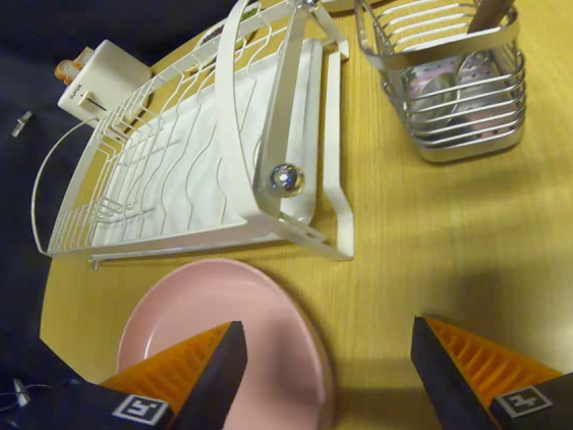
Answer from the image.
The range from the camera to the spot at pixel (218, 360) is 11.6 cm.
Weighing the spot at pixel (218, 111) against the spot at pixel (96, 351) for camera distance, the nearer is the spot at pixel (218, 111).
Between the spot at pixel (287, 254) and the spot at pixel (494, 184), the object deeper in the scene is the spot at pixel (287, 254).
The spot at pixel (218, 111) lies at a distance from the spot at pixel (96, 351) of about 42.2 cm.
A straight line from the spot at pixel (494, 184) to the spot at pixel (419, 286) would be 8.1 cm long.
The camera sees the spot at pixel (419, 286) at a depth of 17.0 cm.
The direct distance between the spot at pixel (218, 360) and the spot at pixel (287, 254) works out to 13.0 cm.
